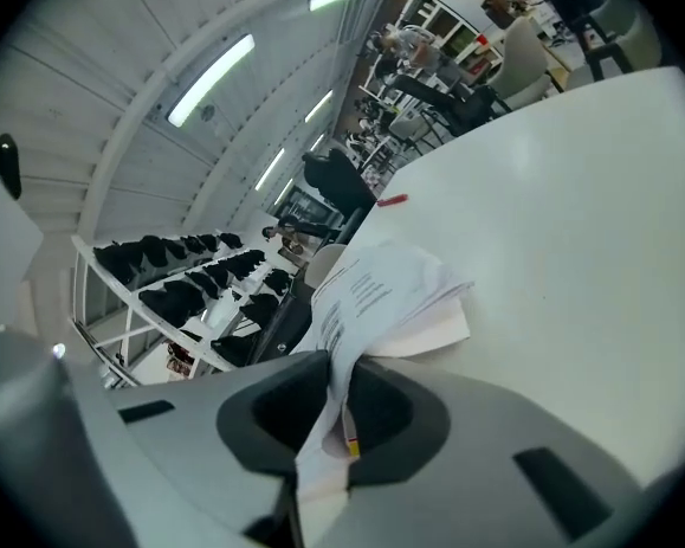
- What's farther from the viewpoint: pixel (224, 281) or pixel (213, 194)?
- pixel (213, 194)
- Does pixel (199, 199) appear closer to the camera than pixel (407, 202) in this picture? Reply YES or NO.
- NO
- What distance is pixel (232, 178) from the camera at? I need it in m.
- 2.94 metres
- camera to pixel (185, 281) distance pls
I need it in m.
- 0.80 metres
